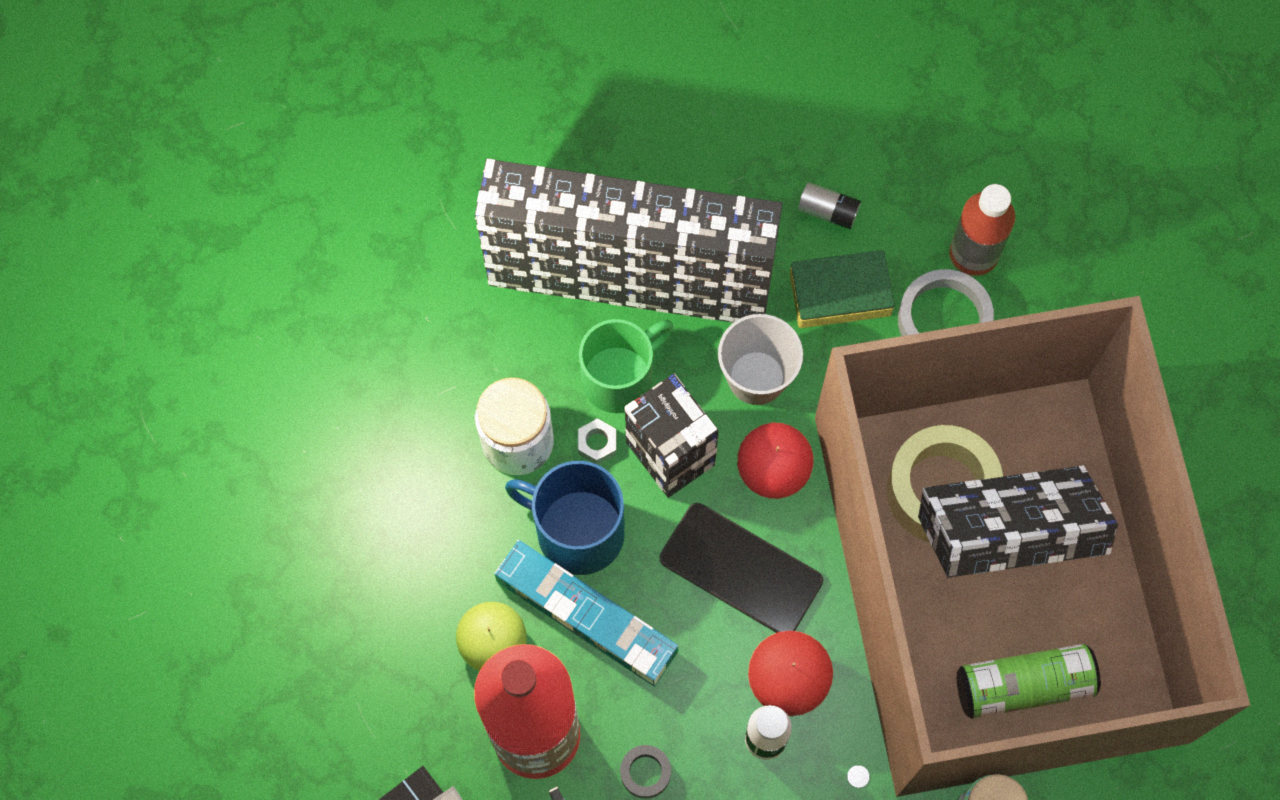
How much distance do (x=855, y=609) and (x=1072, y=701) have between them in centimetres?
23.4

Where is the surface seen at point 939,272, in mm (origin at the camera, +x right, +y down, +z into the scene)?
(318, -135, 2228)

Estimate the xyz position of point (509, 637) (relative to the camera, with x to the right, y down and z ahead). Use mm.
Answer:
(-129, 234, 2070)

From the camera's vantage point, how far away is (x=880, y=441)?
2.191 m

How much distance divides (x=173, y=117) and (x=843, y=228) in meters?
0.746

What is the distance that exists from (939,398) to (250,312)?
0.736 metres

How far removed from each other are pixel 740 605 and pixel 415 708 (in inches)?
13.53

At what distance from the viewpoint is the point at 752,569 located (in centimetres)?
214.4

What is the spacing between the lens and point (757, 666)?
2.057m

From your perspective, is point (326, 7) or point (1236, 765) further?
point (326, 7)

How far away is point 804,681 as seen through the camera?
6.696ft

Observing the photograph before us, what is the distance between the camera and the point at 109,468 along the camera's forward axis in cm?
218.8

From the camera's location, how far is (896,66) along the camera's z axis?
2330mm

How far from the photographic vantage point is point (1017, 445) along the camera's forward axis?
219.0 centimetres

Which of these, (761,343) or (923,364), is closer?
(923,364)

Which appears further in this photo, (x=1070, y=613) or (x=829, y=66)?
(x=829, y=66)

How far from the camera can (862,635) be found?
2.123 meters

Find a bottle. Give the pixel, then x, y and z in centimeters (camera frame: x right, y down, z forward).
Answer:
(528, 710), at (-9.7, 27.1, 183.5)

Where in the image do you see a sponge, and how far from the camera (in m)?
(841, 289), 2.215 m
